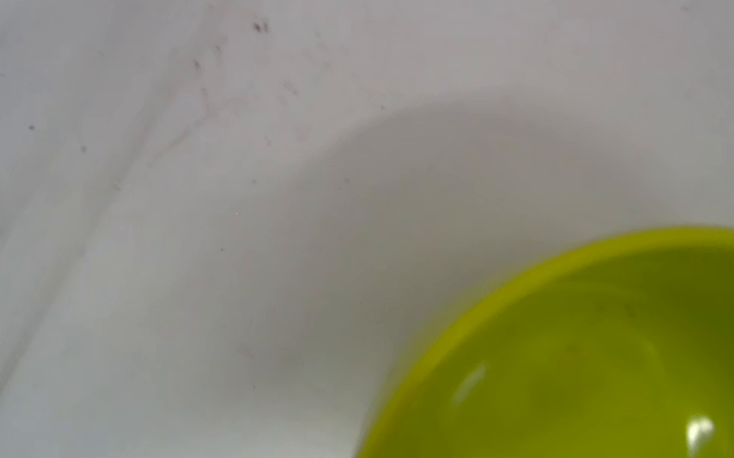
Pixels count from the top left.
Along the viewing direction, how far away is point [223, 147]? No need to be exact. About 13 centimetres.
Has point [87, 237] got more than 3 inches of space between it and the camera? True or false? True.
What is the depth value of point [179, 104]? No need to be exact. About 13 centimetres.
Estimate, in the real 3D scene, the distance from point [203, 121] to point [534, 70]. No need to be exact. About 9 centimetres.
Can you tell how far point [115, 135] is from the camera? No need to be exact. About 13 centimetres.
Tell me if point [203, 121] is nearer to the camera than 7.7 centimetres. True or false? False.
